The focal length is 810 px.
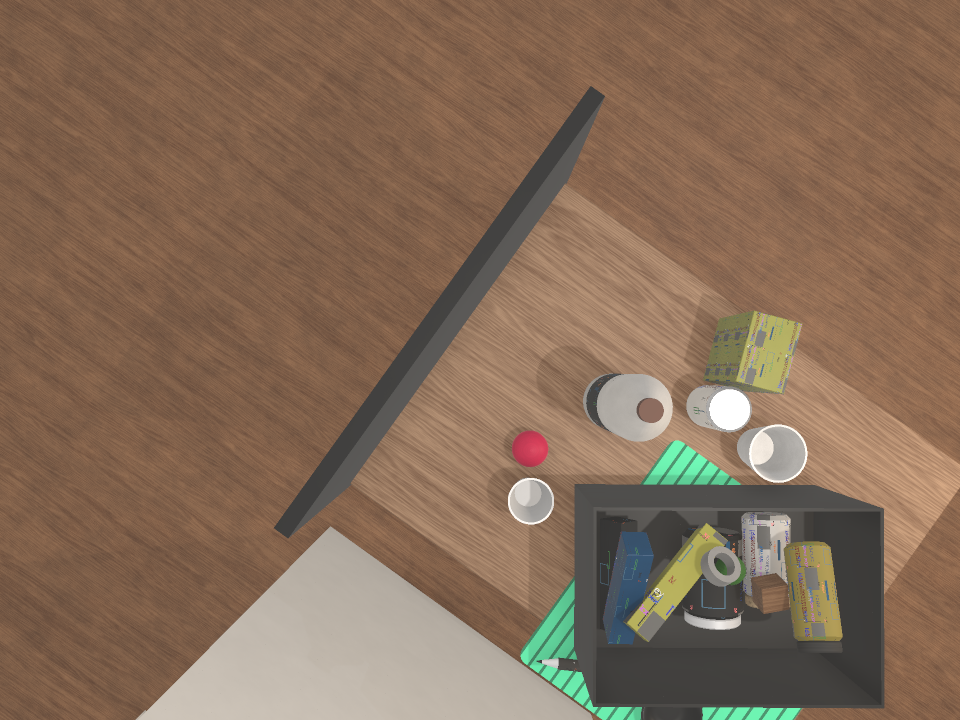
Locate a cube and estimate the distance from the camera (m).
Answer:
(770, 593), 1.110 m

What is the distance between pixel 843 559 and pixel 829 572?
0.345ft

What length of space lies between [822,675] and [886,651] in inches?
43.11

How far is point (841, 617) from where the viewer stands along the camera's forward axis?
3.863 feet

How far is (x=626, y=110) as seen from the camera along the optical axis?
6.859ft

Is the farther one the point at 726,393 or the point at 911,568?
the point at 911,568

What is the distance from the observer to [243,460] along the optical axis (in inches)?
81.93

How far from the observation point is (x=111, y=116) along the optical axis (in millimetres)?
2096

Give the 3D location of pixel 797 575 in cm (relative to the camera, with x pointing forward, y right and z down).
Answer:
(109.0, 42.6, 28.9)

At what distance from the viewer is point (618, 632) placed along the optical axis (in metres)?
1.173

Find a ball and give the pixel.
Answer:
(529, 448)

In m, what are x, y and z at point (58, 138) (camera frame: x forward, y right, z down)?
(2.096, -1.088, -0.572)

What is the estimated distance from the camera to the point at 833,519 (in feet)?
3.955

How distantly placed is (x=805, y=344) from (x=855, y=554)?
1043mm

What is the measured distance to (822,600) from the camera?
106.7 centimetres

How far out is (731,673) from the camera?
1169mm

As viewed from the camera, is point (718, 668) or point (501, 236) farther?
point (718, 668)

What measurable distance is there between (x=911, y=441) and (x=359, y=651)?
1011 mm

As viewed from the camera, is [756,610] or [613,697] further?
[756,610]
